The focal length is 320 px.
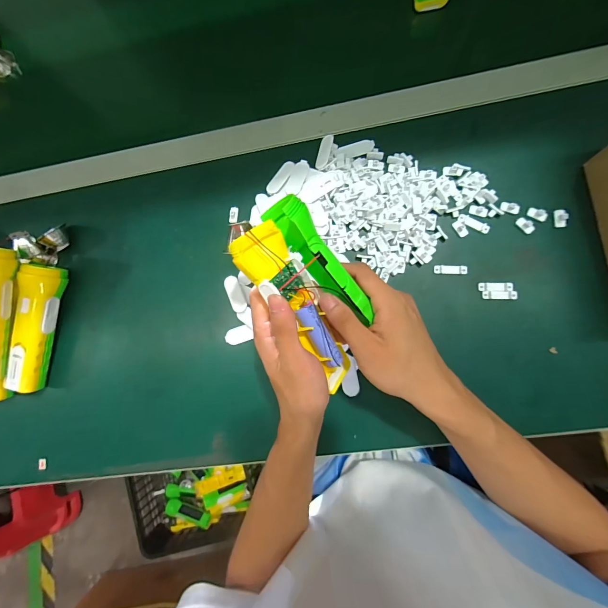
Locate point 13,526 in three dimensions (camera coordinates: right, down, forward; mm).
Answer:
(-887, 675, 955)

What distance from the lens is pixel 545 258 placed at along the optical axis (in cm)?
38.3

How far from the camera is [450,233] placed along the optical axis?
39.0 centimetres

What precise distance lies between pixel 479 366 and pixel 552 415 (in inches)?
3.91

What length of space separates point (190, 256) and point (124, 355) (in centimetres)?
16.1

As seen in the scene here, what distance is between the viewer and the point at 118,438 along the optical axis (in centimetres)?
42.1

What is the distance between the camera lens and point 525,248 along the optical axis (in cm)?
38.3

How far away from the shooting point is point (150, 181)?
1.398 feet

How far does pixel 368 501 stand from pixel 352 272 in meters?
0.255

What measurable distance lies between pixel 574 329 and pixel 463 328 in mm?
124

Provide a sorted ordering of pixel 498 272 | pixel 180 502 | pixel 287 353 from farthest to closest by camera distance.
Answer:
pixel 180 502, pixel 498 272, pixel 287 353

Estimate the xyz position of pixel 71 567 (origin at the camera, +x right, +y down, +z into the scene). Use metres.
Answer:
(-0.867, 0.979, 1.176)

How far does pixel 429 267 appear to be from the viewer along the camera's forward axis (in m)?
0.390

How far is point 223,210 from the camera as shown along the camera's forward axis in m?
0.418

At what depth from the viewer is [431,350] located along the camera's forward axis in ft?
0.926

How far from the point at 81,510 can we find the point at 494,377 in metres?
1.497

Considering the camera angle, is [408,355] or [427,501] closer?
[408,355]

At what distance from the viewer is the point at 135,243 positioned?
425 millimetres

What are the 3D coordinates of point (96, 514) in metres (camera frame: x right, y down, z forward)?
(-0.787, 0.794, 1.193)

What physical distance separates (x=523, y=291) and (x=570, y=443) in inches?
19.93

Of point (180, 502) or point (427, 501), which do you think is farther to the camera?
point (180, 502)

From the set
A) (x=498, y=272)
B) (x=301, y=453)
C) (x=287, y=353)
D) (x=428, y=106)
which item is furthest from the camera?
(x=428, y=106)
